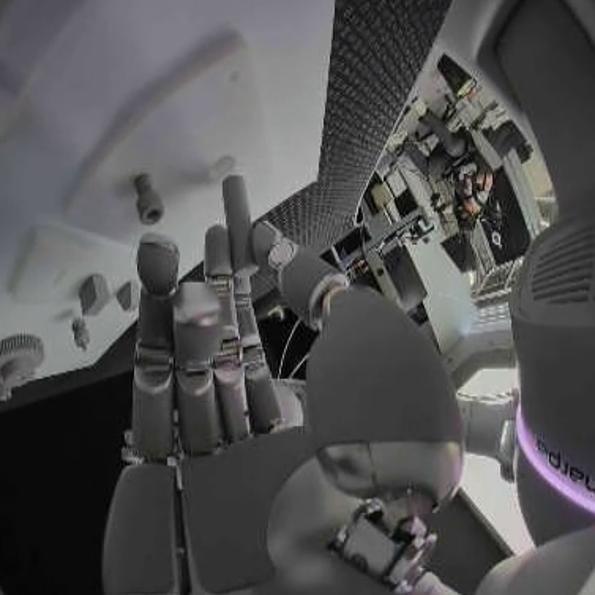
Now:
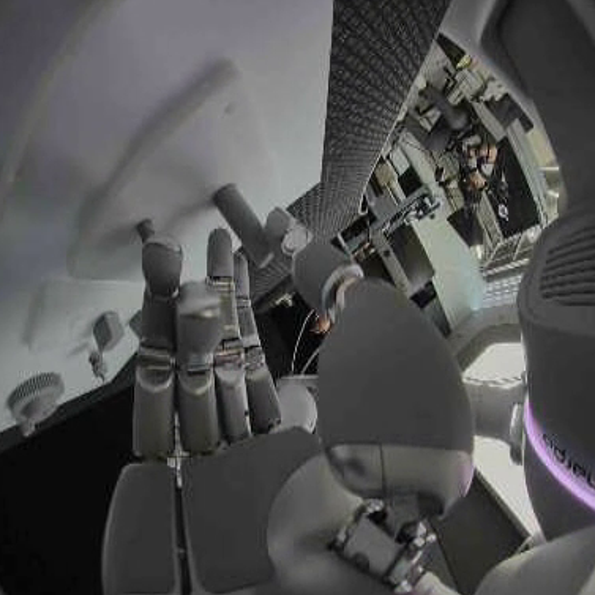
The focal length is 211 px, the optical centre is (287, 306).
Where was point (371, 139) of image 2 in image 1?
[368, 144]
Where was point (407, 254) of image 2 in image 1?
[401, 275]
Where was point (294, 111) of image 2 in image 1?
[295, 96]
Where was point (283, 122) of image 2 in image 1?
[284, 105]
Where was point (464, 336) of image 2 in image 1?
[455, 361]
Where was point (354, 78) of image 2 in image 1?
[353, 76]
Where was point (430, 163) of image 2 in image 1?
[426, 188]
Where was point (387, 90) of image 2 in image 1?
[384, 94]
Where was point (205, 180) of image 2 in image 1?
[207, 148]
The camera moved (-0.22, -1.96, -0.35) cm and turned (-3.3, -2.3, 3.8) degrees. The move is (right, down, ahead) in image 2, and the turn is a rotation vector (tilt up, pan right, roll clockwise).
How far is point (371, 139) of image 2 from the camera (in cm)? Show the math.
Match in image 1: (368, 144)
Lens distortion: too large to triangulate
Depth by eye ≈ 20.8 cm
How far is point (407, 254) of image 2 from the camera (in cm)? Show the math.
Match in image 1: (401, 275)
Lens distortion: too large to triangulate
Depth by eye ≈ 119.6 cm
